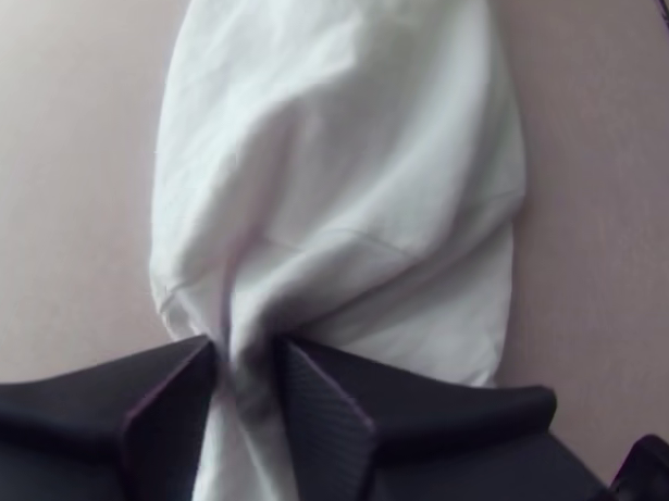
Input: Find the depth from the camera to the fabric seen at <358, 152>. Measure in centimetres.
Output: 11 cm
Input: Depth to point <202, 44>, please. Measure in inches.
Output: 5 in
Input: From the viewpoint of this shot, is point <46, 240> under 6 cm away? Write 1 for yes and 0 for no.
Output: 0
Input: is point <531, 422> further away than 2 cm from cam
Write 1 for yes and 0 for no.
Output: 1
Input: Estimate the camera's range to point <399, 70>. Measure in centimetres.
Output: 11 cm
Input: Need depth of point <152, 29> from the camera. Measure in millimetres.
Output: 144 mm
